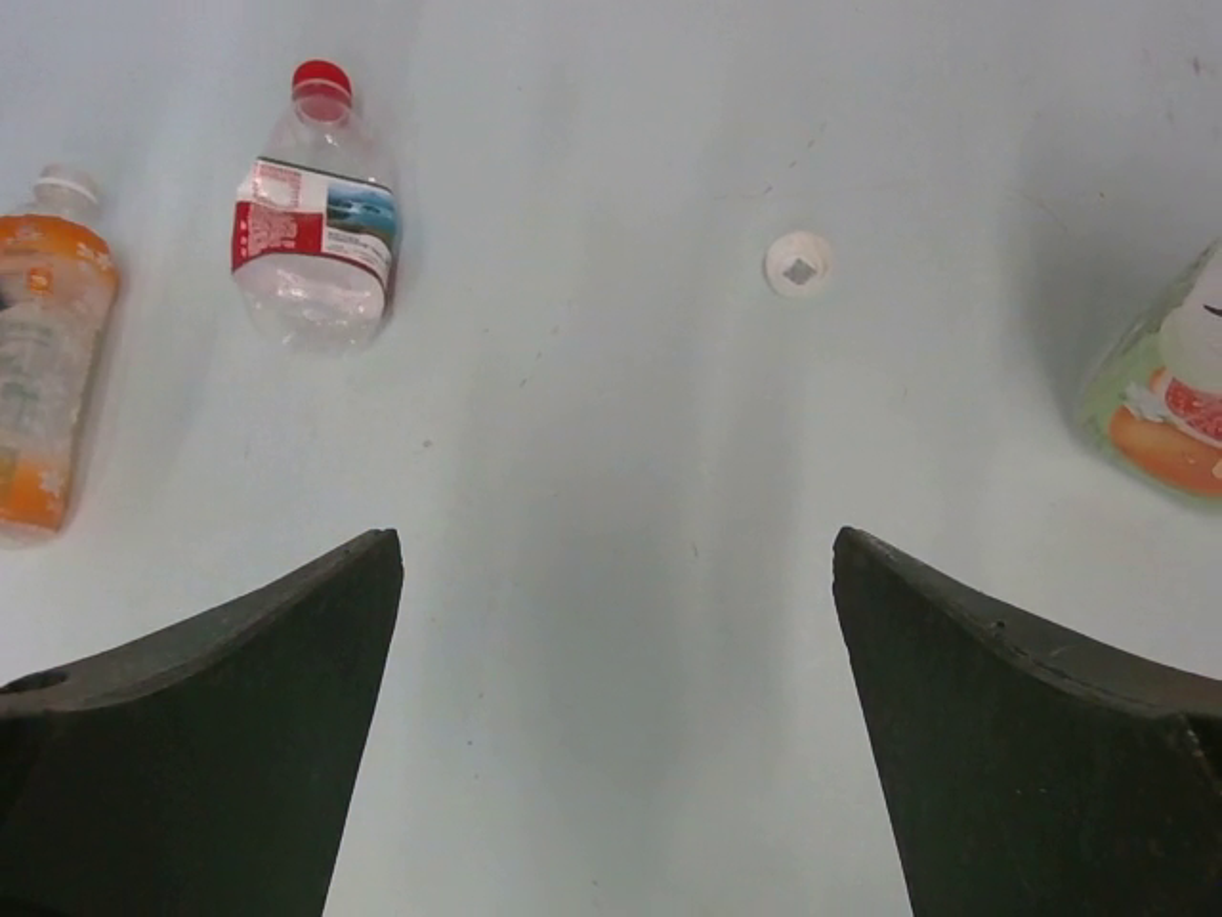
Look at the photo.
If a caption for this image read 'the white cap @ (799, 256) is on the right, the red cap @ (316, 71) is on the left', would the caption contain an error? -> no
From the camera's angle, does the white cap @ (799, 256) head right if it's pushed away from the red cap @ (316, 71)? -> yes
